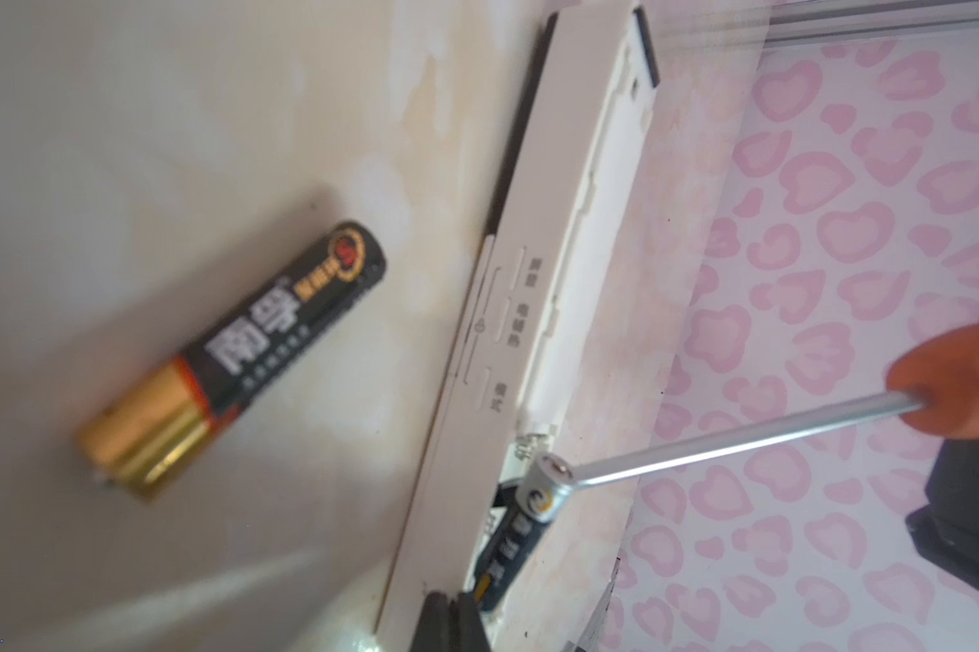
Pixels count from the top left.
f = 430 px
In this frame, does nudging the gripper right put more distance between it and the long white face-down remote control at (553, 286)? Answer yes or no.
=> No
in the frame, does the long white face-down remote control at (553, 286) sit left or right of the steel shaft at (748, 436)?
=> Left
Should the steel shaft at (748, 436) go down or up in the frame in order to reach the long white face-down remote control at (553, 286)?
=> Up
